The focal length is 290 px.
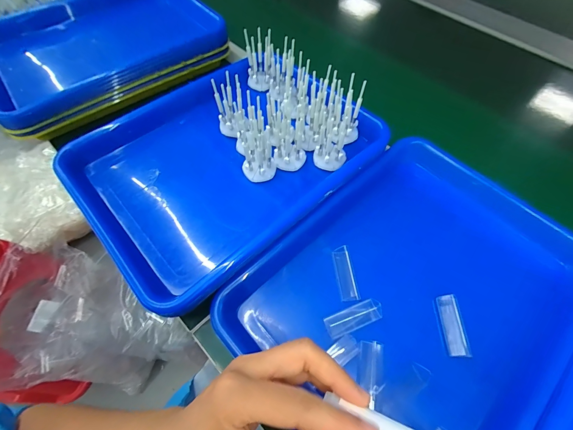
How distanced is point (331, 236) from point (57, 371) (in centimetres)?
68.2

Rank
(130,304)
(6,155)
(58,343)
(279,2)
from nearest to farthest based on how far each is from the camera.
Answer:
(58,343) → (130,304) → (6,155) → (279,2)

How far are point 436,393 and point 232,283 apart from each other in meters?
0.210

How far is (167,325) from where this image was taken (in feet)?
2.309

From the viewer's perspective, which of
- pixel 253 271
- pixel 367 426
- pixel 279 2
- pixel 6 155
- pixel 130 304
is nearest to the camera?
pixel 367 426

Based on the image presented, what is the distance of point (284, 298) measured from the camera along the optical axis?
0.291 meters

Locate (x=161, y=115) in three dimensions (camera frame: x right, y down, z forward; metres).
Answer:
(-0.163, -0.130, 0.376)

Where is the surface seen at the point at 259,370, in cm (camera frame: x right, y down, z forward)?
(-1.7, 9.7, 18.0)

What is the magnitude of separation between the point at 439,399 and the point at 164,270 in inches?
11.03

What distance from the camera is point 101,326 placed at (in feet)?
2.170

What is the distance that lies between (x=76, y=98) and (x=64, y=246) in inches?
17.47

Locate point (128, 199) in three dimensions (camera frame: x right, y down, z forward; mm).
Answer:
(-175, -17, 318)

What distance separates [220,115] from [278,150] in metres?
0.094

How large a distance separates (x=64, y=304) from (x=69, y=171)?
1.417 ft

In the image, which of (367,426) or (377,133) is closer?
(367,426)

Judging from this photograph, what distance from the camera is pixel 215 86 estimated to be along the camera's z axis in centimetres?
33.5

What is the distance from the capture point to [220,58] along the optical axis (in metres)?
0.475

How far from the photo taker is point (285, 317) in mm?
283

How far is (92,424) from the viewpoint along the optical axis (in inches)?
8.59

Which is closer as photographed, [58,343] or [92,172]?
[92,172]

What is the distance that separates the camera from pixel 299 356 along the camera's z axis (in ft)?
0.598

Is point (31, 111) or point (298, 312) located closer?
point (298, 312)

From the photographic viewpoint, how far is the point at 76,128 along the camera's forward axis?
37.5cm
